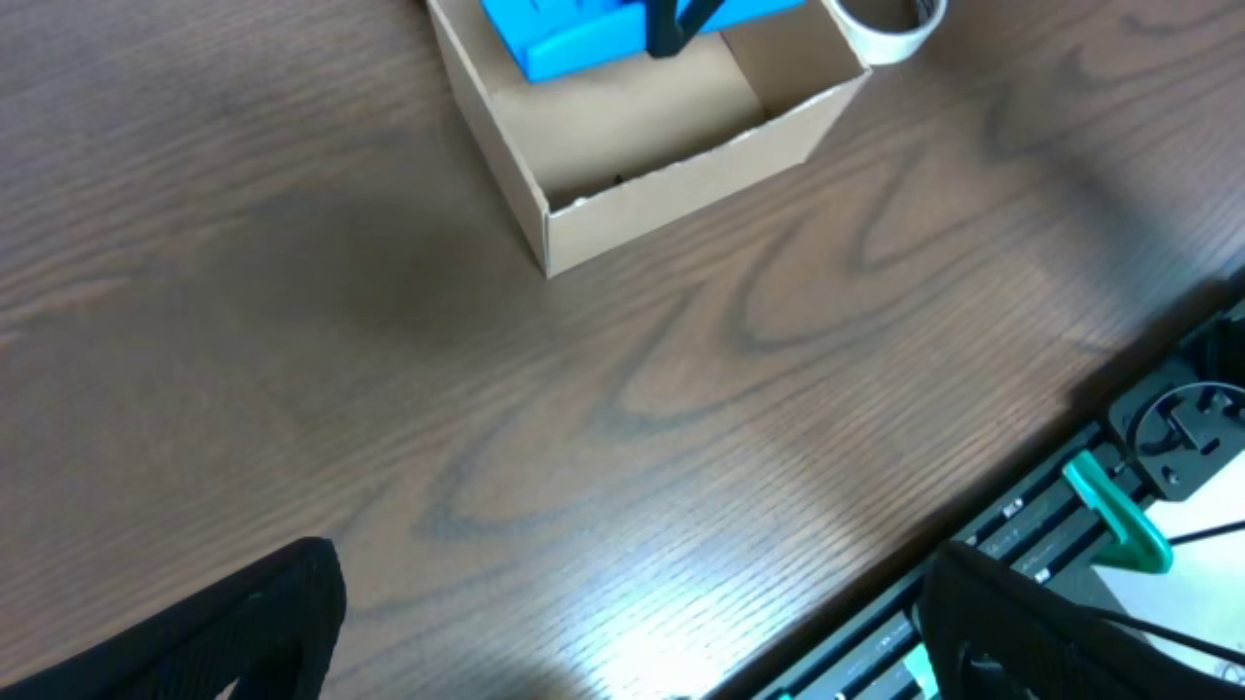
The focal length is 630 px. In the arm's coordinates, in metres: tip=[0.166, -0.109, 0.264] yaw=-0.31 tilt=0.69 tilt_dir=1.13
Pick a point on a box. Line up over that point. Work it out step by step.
Box: pixel (619, 144)
Spot straight below the gripper: (574, 517)
Error right in the image: about 0.021 m
Error up in the image: about 0.235 m
Image right, in the arm's axes = (cos(yaw), sin(yaw)) = (cos(-0.31), sin(-0.31)) = (0.952, -0.305)
Image up, in the arm's axes = (-sin(yaw), cos(yaw)) = (0.305, 0.952)
Move = error right * image right + error up * image up = 0.021 * (0.952, -0.305) + 0.235 * (0.305, 0.952) = (0.092, 0.217) m
New position = tip + move = (0.166, -0.109) + (0.092, 0.217) = (0.258, 0.108) m
Length of the move = sqrt(0.092^2 + 0.217^2) = 0.236 m
Already lined up (within 0.02 m)? 0.236 >= 0.02, so no
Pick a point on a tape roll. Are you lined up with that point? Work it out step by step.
Tape roll: pixel (884, 47)
Spot straight below the gripper: (574, 517)
Error right in the image: about 0.200 m
Error up in the image: about 0.312 m
Image right, in the arm's axes = (cos(yaw), sin(yaw)) = (cos(-0.31), sin(-0.31)) = (0.952, -0.305)
Image up, in the arm's axes = (-sin(yaw), cos(yaw)) = (0.305, 0.952)
Move = error right * image right + error up * image up = 0.200 * (0.952, -0.305) + 0.312 * (0.305, 0.952) = (0.286, 0.236) m
New position = tip + move = (0.166, -0.109) + (0.286, 0.236) = (0.452, 0.127) m
Length of the move = sqrt(0.286^2 + 0.236^2) = 0.371 m
Lined up (within 0.02 m)? 0.371 >= 0.02, so no
